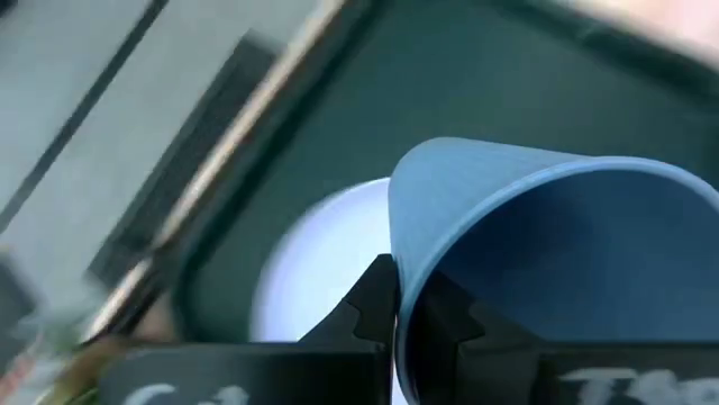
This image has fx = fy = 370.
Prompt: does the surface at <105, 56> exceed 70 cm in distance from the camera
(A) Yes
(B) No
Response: A

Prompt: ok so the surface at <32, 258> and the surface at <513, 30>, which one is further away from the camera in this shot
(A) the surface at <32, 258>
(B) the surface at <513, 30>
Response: A

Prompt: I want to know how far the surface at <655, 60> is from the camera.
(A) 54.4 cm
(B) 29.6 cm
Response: B

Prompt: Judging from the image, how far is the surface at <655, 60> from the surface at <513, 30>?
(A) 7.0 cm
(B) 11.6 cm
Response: B

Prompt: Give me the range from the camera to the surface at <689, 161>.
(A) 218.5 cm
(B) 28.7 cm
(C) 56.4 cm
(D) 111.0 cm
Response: B

